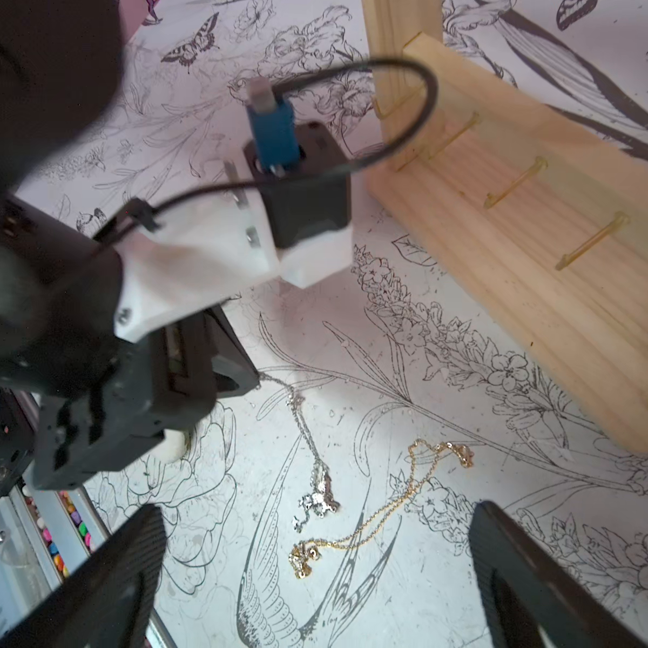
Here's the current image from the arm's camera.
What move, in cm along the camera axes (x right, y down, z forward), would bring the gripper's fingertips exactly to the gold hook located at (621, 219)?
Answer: 12.2, -8.7, 5.0
